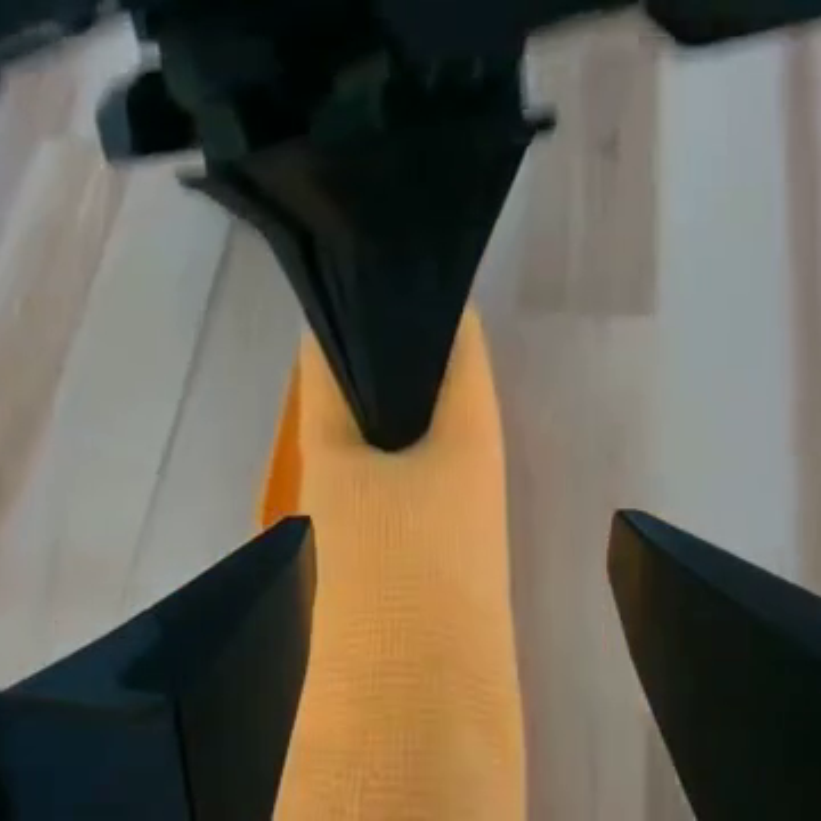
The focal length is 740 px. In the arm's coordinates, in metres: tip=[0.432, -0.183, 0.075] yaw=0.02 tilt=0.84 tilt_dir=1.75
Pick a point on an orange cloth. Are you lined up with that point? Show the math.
Orange cloth: at (436, 500)
Spot straight below the gripper: (489, 641)
Gap right in the image ≈ -0.008 m
Gap up in the image ≈ 0.027 m
Image right, in the arm's axes = (cos(yaw), sin(yaw)) = (cos(0.02), sin(0.02)) = (1.000, 0.020)
Image up, in the arm's axes = (-sin(yaw), cos(yaw)) = (-0.020, 1.000)
Move = gap right * image right + gap up * image up = -0.008 * (1.000, 0.020) + 0.027 * (-0.020, 1.000) = (-0.009, 0.027) m
Target = tip + move = (0.432, -0.183) + (-0.009, 0.027) = (0.423, -0.156) m
Length of the move = sqrt((-0.009)^2 + 0.027^2) = 0.028 m
Lined up (within 0.02 m)? 0.028 >= 0.02, so no
